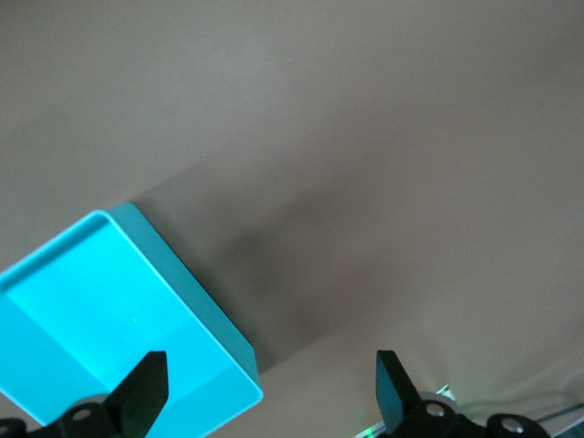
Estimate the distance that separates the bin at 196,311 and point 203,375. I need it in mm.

Estimated: 182 mm.

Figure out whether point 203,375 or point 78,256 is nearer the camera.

Point 78,256 is nearer.

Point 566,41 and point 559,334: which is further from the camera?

Point 559,334, it's more distant.

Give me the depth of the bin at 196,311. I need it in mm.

Around 448 mm.

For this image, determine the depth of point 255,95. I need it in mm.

464 mm, roughly.

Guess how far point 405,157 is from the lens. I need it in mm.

Depth: 514 mm.

